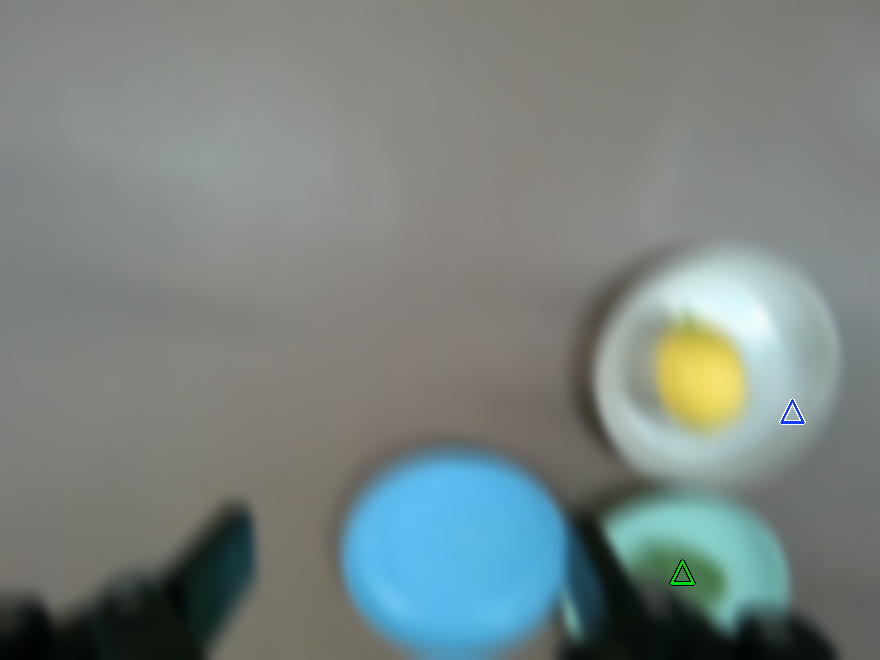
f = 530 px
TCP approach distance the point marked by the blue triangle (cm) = 28
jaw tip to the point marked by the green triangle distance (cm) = 42
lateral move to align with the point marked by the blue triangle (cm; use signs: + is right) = +30
